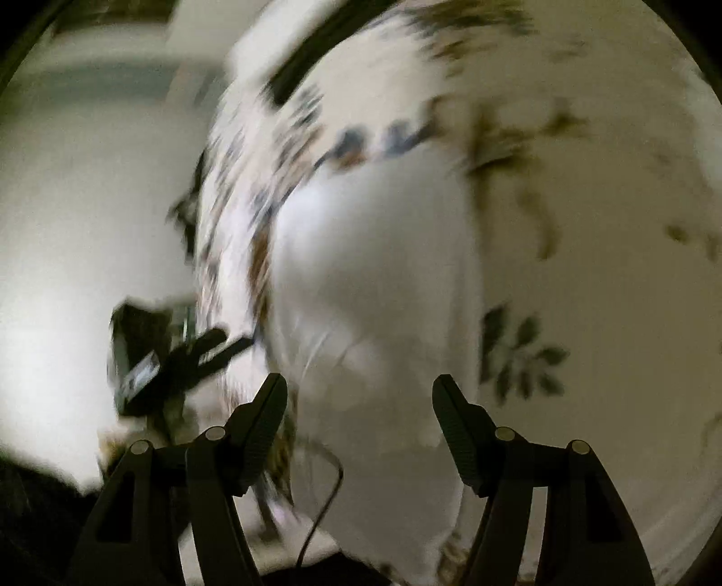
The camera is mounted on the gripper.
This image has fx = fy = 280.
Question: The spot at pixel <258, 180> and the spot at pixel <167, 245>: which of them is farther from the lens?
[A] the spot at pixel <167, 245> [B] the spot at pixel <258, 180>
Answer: [A]

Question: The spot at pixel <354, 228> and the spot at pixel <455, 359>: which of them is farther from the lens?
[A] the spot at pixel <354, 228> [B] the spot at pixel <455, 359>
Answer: [A]

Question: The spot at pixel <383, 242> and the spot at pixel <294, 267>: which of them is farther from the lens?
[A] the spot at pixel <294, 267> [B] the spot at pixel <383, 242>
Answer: [A]

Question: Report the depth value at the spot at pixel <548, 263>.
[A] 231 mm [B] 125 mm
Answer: [B]

